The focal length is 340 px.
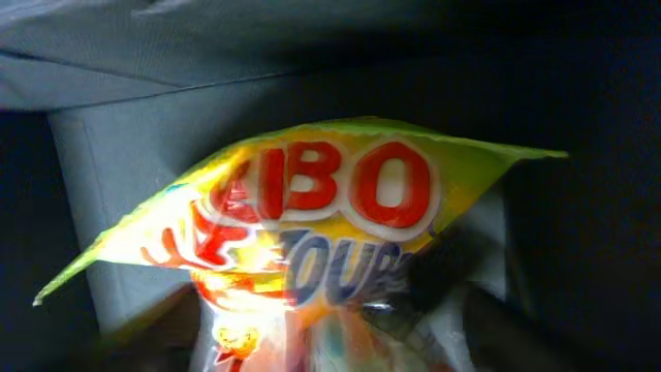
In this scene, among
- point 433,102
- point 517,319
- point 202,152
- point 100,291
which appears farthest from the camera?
point 100,291

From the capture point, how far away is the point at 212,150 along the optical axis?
140 mm

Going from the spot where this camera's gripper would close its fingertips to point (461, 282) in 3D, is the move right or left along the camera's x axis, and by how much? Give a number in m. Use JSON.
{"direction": "right", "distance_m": 0.052}

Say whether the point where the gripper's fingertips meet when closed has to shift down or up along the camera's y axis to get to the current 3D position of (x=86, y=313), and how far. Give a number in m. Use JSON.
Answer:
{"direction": "down", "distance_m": 0.030}

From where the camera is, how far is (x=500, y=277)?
0.413ft

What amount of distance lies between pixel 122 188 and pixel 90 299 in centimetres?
6.5

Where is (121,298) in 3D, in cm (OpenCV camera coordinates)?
(-10.2, 5.6, 16.5)

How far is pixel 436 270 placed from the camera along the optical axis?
5.15 inches

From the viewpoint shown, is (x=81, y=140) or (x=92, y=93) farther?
(x=81, y=140)

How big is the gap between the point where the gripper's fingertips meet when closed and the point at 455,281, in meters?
0.062

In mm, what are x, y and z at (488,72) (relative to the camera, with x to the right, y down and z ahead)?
(55, -38, 115)

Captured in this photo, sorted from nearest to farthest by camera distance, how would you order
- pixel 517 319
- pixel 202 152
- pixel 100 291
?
1. pixel 517 319
2. pixel 202 152
3. pixel 100 291

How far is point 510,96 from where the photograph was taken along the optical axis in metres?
0.114

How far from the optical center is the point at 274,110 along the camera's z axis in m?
0.132

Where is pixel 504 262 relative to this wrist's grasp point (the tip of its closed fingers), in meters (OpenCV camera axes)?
(0.066, -0.006, 0.030)

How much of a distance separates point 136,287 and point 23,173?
0.070m

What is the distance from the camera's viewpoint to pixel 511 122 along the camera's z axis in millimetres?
116

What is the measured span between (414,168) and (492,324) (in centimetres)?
4.4

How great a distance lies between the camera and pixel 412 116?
12.2 cm

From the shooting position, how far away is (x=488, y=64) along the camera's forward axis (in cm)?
11.4

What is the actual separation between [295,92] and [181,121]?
0.051 m

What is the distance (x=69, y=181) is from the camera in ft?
0.521

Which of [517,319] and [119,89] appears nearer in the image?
[517,319]

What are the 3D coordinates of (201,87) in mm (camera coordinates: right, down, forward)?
(-50, -39, 133)

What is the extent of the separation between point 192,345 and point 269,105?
0.283 feet

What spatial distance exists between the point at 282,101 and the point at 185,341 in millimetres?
87

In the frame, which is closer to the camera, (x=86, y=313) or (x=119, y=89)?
(x=119, y=89)
